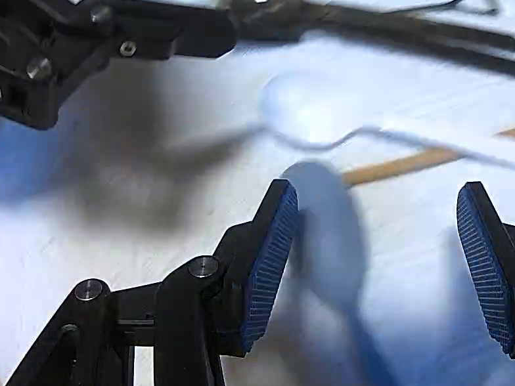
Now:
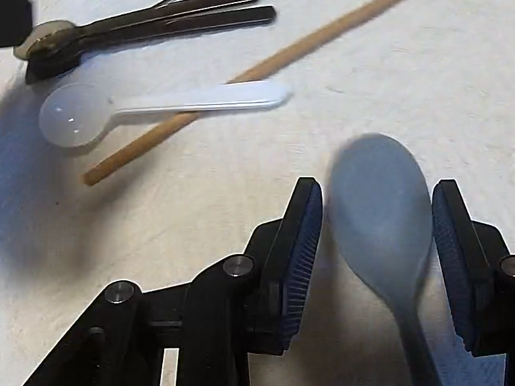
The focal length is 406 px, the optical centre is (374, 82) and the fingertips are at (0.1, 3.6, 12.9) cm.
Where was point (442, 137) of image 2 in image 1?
out of view
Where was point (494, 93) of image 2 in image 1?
out of view
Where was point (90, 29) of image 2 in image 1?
[333, 14]
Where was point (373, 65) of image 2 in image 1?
out of view
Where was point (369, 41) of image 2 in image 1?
out of view
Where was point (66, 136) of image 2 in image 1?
[297, 127]
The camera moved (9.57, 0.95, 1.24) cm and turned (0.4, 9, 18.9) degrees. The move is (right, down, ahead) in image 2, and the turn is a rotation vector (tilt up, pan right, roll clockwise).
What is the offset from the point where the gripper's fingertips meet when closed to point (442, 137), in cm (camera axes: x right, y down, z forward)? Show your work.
Same point in image 1: out of view, so can't triangulate
Depth ≈ 15.1 cm
Right of the camera = (x − centre x) × depth / focal length = (442 − 374) × 15.1 / 406 = 2.5 cm
Down from the camera = (y − centre y) × depth / focal length = (137 − 82) × 15.1 / 406 = 2.0 cm
Offset = (right, down, depth) − fingertips = (2.5, 2.0, 15.1) − (0.1, 3.6, 12.9) = (2.4, -1.6, 2.2) cm
If I closed now, would that point be between the fingertips? no
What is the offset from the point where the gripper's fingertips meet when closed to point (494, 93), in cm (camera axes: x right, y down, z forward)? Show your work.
Same point in image 1: out of view, so can't triangulate
Depth ≈ 16.1 cm
Right of the camera = (x − centre x) × depth / focal length = (494 − 374) × 16.1 / 406 = 4.8 cm
Down from the camera = (y − centre y) × depth / focal length = (93 − 82) × 16.1 / 406 = 0.4 cm
Offset = (right, down, depth) − fingertips = (4.8, 0.4, 16.1) − (0.1, 3.6, 12.9) = (4.7, -3.2, 3.2) cm
If I closed now, would that point be between the fingertips? no
